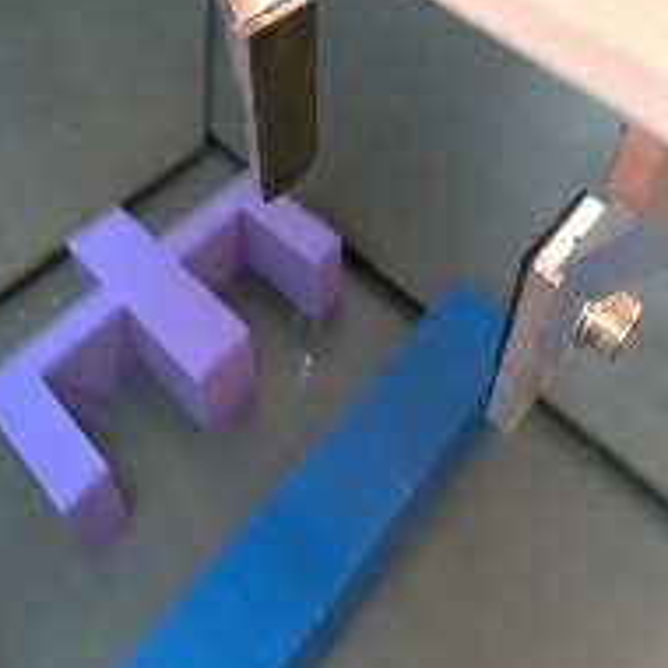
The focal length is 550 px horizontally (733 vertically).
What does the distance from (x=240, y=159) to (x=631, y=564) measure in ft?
0.914

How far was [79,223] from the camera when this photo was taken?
31.5 centimetres

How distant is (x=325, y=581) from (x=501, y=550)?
0.085 m

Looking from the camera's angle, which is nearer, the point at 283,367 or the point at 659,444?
the point at 659,444

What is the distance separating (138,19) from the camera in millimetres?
339

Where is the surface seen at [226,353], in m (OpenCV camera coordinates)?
(-0.046, 0.006, 0.238)

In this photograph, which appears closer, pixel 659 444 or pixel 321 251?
pixel 659 444

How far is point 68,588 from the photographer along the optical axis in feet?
0.699

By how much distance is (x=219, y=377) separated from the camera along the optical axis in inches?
9.47

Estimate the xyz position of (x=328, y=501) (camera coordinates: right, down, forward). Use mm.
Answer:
(-2, 44, 193)

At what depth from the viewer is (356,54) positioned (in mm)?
310

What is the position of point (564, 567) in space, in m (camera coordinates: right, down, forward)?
(0.094, 0.072, 0.217)

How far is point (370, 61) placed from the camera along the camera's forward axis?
30.5 centimetres

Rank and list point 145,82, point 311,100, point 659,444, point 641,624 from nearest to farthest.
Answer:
point 311,100 < point 641,624 < point 659,444 < point 145,82

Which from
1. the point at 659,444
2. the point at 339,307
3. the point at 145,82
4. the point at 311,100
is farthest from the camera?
the point at 145,82

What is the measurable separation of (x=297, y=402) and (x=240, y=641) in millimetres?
106

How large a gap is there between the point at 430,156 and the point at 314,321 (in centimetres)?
8.8

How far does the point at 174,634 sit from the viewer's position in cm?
16.8

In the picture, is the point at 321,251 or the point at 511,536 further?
the point at 321,251

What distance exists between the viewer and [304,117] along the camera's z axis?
15.2cm

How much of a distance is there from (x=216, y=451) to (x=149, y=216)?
0.138 metres

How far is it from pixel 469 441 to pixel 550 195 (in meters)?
0.098

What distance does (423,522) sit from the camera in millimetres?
228
